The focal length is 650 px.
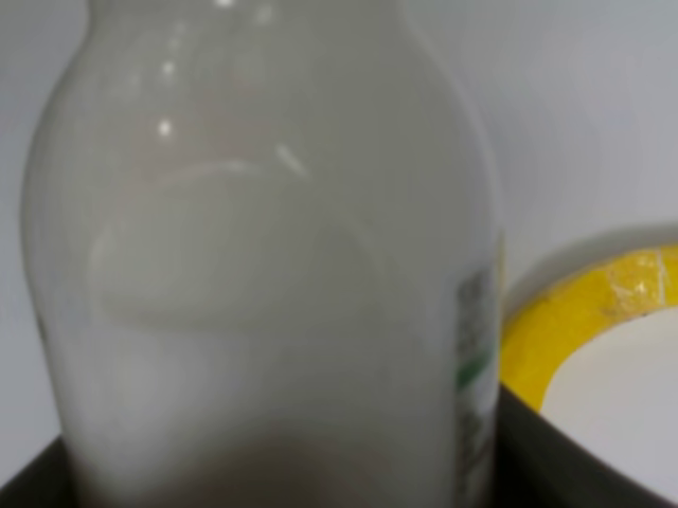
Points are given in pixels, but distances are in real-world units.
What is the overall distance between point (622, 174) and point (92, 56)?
245mm

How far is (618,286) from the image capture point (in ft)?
0.945

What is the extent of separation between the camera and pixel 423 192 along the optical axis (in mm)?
287

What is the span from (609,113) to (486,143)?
0.196ft

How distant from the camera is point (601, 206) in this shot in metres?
0.312

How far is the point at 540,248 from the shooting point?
1.018 ft

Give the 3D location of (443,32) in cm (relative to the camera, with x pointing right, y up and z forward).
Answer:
(4.5, 10.8, 29.9)

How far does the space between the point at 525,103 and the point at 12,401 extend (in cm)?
27.0

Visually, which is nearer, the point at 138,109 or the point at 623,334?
the point at 138,109

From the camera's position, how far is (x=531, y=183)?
0.308 m

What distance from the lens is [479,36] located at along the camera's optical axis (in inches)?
11.81

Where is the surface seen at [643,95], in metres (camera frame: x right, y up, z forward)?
(0.139, 0.080, 0.306)

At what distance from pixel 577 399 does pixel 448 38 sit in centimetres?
18.2

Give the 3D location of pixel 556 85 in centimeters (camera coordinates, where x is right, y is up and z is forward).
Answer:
(9.8, 8.5, 30.4)

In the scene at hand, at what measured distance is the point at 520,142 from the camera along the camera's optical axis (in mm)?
306

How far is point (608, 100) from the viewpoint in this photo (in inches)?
12.04

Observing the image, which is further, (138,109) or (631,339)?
(631,339)

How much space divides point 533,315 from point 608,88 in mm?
113

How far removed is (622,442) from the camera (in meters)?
0.315

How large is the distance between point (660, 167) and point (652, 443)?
13.2cm
